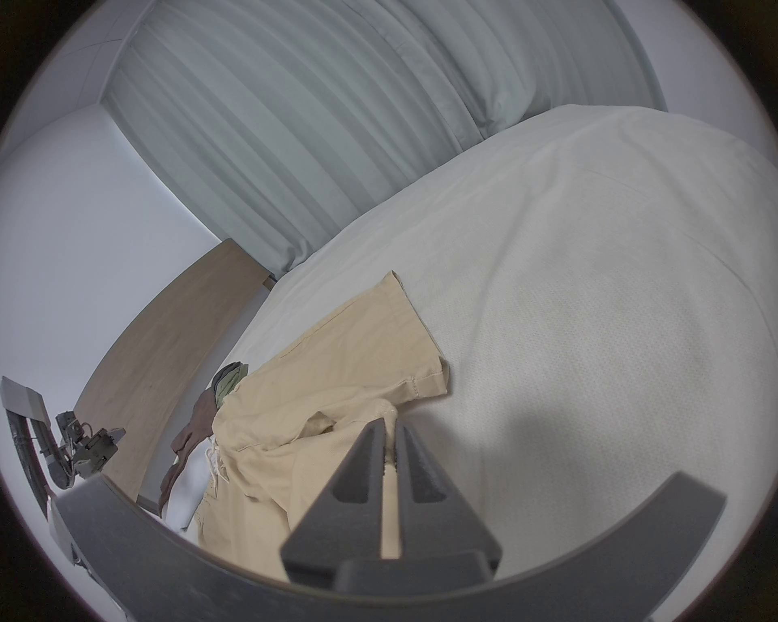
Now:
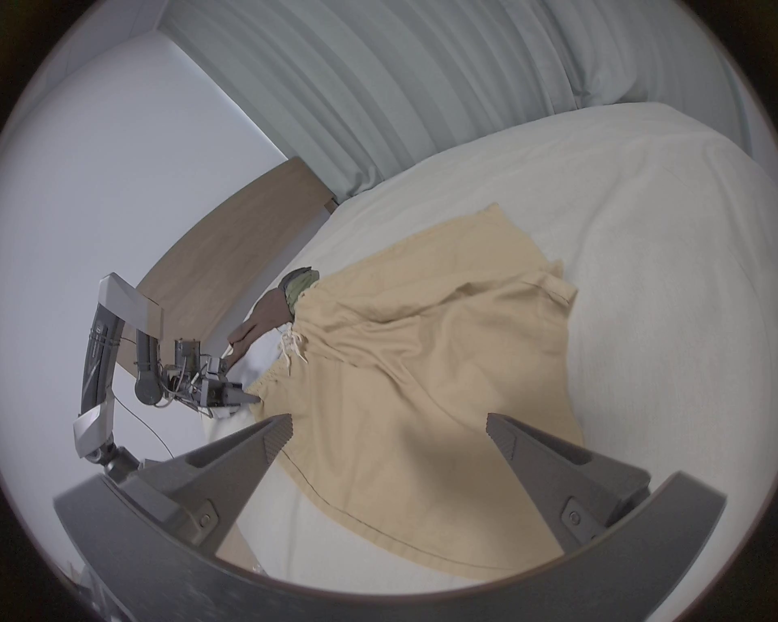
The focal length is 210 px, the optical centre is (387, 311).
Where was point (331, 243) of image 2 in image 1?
[262, 329]
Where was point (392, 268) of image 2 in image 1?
[288, 374]
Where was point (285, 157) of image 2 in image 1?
[218, 240]
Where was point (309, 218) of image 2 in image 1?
[247, 301]
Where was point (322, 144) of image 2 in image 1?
[251, 224]
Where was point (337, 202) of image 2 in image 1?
[275, 279]
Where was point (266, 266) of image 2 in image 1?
[207, 358]
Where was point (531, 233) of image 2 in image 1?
[423, 308]
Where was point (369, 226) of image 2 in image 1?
[291, 310]
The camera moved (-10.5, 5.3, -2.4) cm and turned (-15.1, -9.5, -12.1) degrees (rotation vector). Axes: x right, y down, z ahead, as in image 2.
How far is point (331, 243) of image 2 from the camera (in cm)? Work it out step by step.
Same point in image 1: (262, 329)
Lens distortion: too large to triangulate
Depth: about 76.7 cm
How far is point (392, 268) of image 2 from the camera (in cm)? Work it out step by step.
Same point in image 1: (288, 374)
Lens distortion: too large to triangulate
Depth: about 32.2 cm
